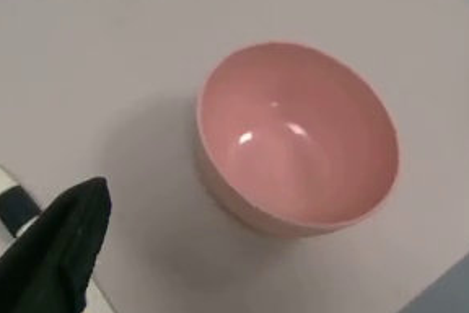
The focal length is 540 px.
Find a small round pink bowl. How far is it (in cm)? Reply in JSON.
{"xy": [298, 136], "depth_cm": 43.8}
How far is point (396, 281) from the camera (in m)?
0.43
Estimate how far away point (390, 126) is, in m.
0.39
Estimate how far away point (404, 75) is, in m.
0.53
